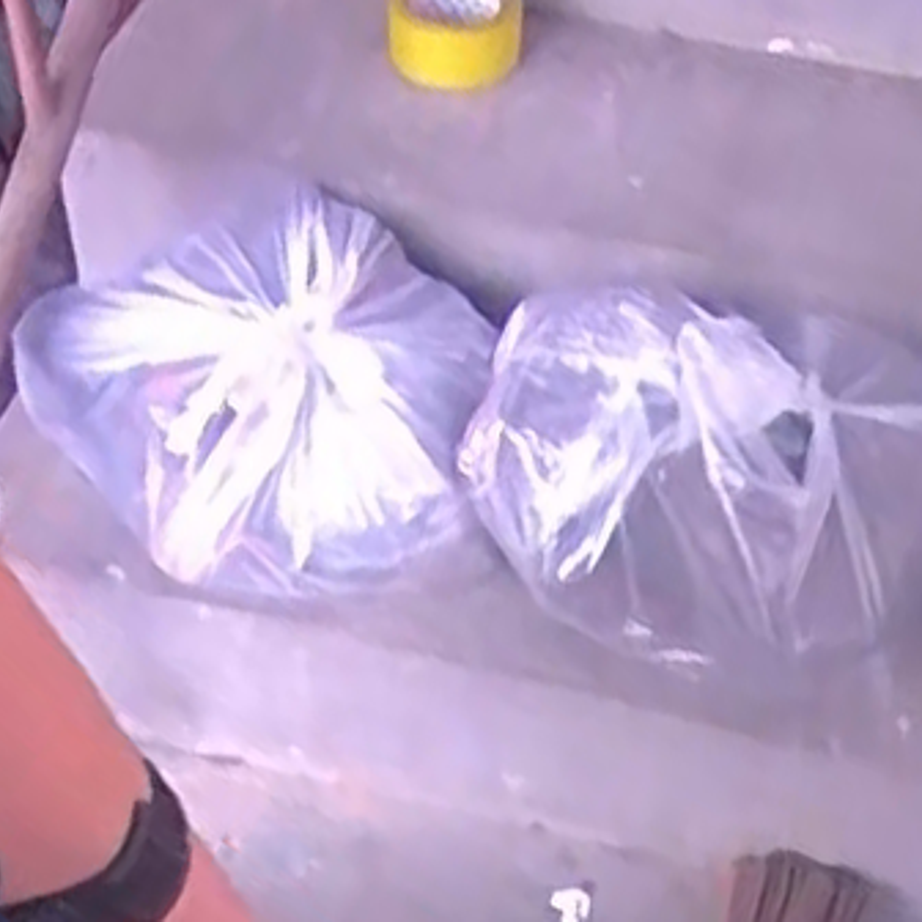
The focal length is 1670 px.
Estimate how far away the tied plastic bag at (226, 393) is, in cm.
121.2
